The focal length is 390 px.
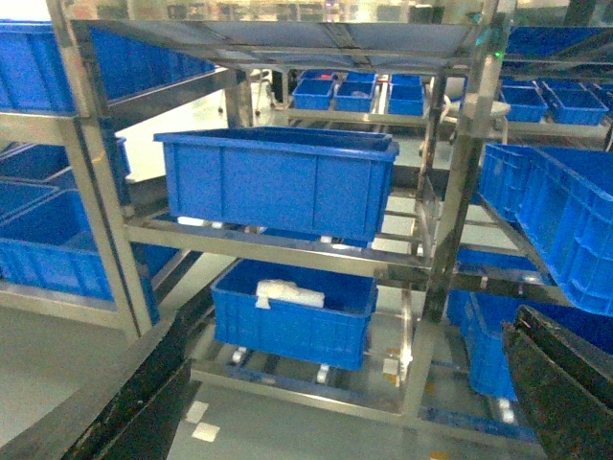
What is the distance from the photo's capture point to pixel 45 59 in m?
0.735

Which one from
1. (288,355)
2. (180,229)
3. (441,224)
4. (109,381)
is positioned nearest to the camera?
(109,381)

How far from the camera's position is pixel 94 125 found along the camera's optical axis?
0.713 metres

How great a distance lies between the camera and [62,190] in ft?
4.262

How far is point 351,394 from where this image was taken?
96.2cm

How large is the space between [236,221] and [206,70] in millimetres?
759

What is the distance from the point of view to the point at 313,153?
2.284ft

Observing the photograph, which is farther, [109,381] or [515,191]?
[515,191]

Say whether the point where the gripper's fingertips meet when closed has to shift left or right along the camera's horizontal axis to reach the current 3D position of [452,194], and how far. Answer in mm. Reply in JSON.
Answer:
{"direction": "right", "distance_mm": 208}

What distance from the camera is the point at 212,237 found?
77.5cm

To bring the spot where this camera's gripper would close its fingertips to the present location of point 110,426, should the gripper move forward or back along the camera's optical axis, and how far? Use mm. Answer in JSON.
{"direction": "back", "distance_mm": 34}

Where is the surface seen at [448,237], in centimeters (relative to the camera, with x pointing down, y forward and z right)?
(-0.3, 64.5, 22.3)

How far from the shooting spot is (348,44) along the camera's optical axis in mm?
713

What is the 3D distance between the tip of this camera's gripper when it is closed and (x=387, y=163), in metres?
0.629

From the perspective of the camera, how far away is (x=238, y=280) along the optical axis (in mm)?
1160

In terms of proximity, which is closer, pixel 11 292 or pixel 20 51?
pixel 20 51

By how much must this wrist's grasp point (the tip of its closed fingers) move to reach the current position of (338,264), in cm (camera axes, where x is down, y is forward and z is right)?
(2.4, 62.3, 3.5)

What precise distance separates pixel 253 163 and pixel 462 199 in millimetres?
384

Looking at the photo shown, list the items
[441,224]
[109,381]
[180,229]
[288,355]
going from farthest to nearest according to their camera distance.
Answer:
[288,355] > [180,229] > [441,224] > [109,381]

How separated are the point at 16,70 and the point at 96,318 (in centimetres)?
61.9

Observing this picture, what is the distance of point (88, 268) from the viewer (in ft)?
3.316

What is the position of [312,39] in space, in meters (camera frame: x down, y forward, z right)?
(-0.361, 0.696, -0.004)

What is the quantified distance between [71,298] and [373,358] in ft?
3.084

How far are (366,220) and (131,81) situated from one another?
685 millimetres

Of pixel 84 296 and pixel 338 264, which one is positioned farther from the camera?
pixel 84 296

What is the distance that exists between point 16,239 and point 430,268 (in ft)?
3.877

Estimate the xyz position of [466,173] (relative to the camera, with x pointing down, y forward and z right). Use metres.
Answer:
(-0.099, 0.587, 0.231)
